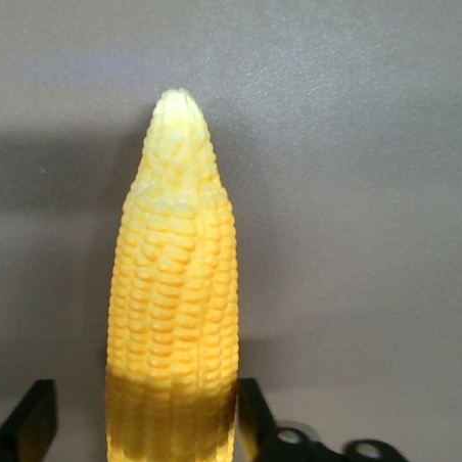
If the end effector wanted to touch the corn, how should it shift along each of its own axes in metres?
Right: 0.011 meters, then up: 0.045 meters, then back: 0.038 meters.
